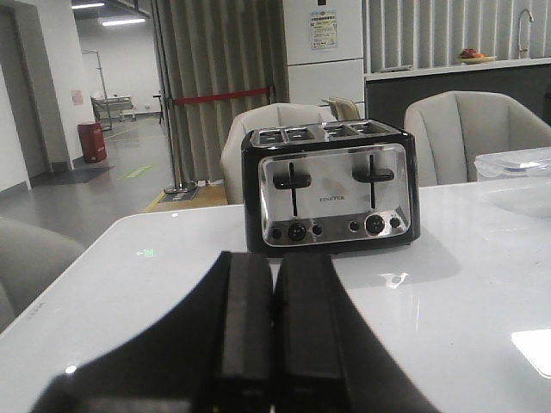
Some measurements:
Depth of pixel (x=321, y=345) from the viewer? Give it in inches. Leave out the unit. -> 3.1
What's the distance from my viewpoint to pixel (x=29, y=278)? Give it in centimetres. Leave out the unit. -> 67.4
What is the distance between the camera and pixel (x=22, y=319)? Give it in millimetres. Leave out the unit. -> 528
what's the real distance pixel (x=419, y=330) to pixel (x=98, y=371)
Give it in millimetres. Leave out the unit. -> 422
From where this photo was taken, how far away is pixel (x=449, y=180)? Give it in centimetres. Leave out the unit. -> 135.6
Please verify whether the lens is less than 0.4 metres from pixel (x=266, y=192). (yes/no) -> No
